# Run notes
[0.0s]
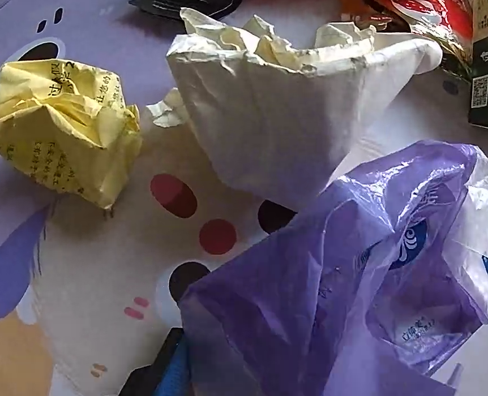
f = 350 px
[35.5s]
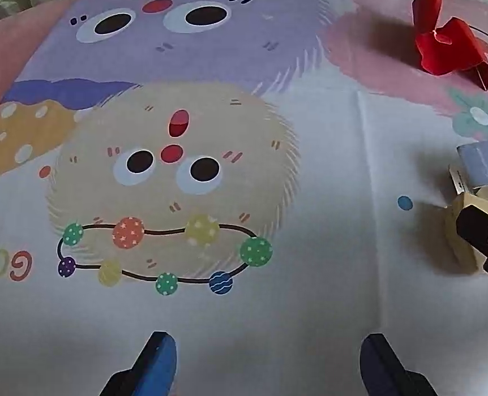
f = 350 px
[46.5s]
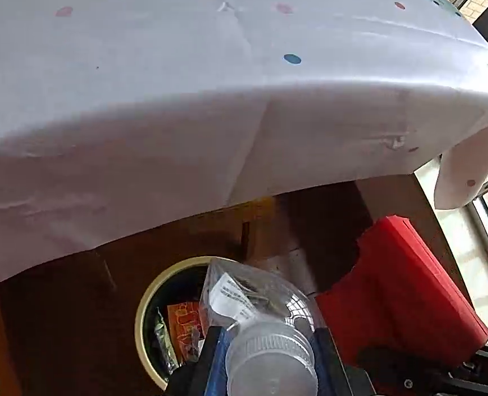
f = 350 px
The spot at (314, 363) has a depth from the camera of 10 centimeters.
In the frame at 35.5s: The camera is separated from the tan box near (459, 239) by 19 centimeters.
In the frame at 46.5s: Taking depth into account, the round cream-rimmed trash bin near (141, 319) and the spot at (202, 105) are 41 centimeters apart.
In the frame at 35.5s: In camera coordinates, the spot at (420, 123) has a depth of 25 centimeters.
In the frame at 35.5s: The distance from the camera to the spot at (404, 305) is 18 centimeters.
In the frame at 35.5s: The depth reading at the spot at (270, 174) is 23 centimeters.
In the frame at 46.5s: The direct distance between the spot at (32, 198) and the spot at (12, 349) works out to 67 centimeters.
